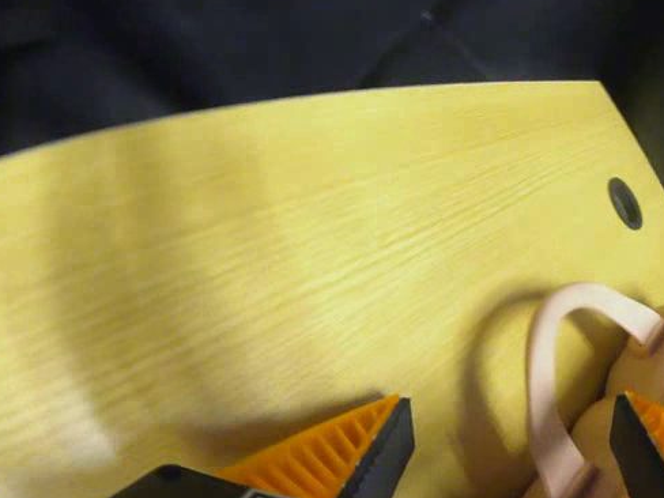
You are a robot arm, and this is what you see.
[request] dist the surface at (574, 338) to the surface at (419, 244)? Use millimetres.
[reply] 107 millimetres
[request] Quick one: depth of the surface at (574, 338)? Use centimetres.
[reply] 19.5 centimetres
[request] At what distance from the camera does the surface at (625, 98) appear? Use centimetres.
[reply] 36.1 centimetres
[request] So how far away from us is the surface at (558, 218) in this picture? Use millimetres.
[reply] 232 millimetres
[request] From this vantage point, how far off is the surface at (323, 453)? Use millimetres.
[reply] 108 millimetres
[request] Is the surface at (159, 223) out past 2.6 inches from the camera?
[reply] Yep
